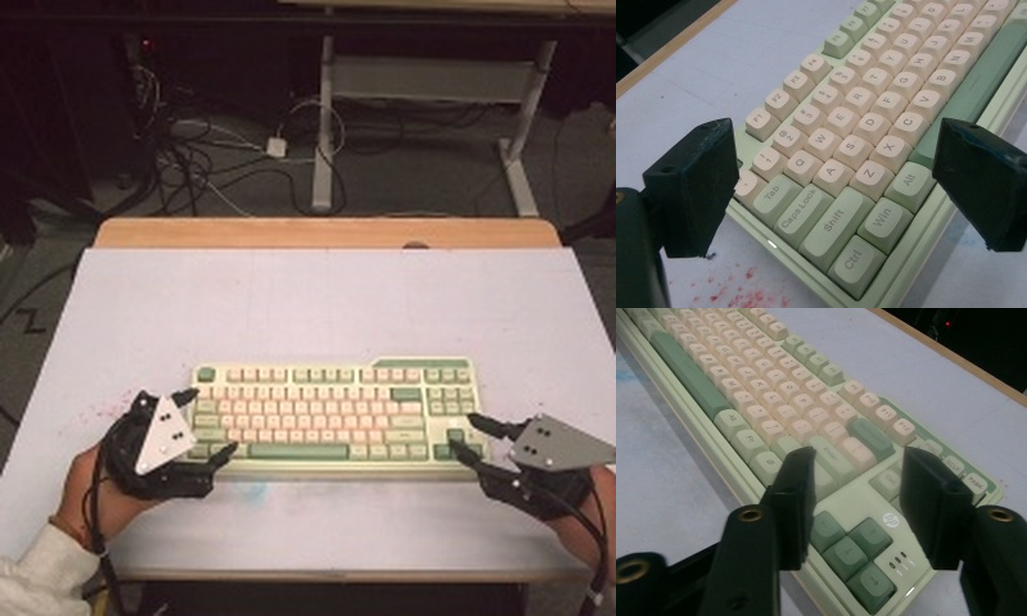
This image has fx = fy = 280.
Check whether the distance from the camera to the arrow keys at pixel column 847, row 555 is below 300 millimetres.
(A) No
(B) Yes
(B)

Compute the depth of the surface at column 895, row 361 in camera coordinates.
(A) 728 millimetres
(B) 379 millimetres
(B)

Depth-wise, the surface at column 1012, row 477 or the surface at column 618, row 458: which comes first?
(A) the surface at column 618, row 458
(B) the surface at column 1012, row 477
(A)

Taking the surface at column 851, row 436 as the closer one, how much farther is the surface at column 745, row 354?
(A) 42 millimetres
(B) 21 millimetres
(A)

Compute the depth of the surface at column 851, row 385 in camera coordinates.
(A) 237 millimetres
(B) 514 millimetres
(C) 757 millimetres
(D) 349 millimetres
(A)

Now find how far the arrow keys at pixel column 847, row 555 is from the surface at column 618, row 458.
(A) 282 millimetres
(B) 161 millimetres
(B)

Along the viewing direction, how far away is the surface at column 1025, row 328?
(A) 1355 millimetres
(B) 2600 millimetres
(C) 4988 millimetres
(A)

